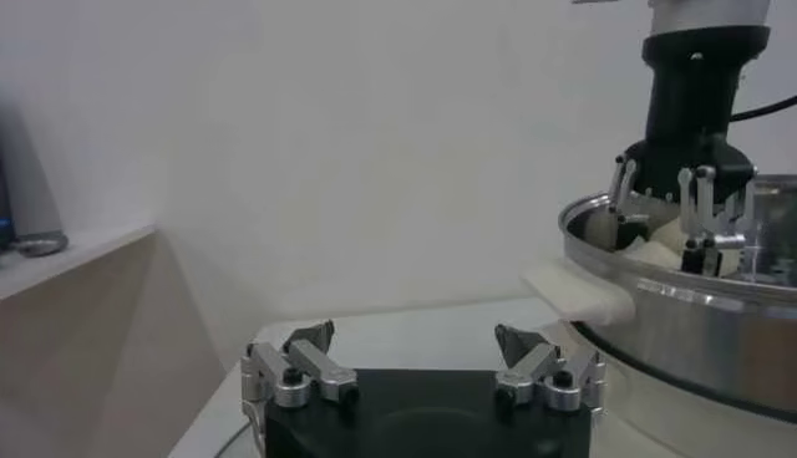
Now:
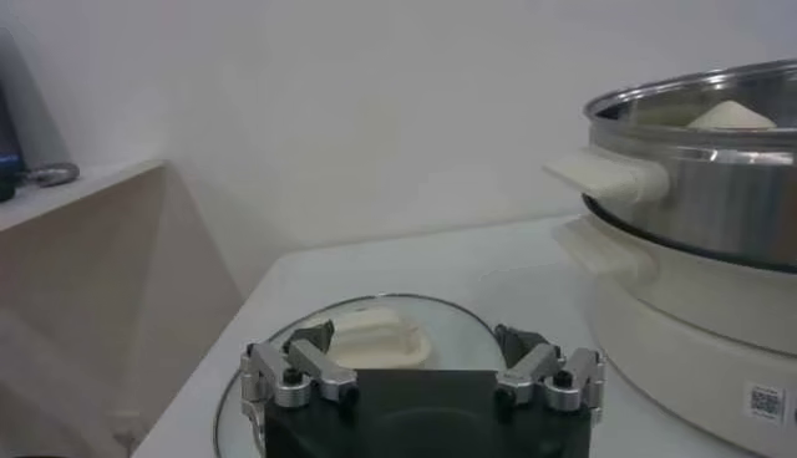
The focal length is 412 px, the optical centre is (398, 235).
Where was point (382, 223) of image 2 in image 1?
[369, 296]
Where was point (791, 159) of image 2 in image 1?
[741, 306]
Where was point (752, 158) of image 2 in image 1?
[708, 300]
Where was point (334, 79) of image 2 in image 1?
[326, 158]
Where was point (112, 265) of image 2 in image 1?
[92, 330]
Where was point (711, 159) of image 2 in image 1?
[671, 294]
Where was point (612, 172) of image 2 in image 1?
[582, 293]
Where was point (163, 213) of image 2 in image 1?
[149, 279]
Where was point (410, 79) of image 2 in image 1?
[399, 161]
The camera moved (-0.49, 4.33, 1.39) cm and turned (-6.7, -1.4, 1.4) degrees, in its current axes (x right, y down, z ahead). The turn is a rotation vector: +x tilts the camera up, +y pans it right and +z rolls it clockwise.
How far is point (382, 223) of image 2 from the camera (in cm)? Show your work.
Match in image 1: (369, 296)
Lens distortion: small
Without the rotation = (369, 296) rotated by (6.7, 1.4, -1.4) degrees = (380, 248)
Shift in y = 248 - 223 = 25 px
Pixels from centre = 248 - 235 = 13 px
Depth = (focal length × move down - pixels from centre × move ahead) / shift = (412 × 4.33 - 13 × 1.39) / 25 = (1783.96 - 18.07) / 25 = 1765.89 / 25 = 70.6 cm
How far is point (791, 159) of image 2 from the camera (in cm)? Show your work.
Match in image 1: (741, 306)
Lens distortion: small
Without the rotation = (741, 306) rotated by (6.7, 1.4, -1.4) degrees = (755, 250)
Shift in y = 250 - 159 = 91 px
Pixels from centre = 250 - 235 = 15 px
Depth = (focal length × move down - pixels from centre × move ahead) / shift = (412 × 4.33 - 15 × 1.39) / 91 = (1783.96 - 20.85) / 91 = 1763.11 / 91 = 19.4 cm
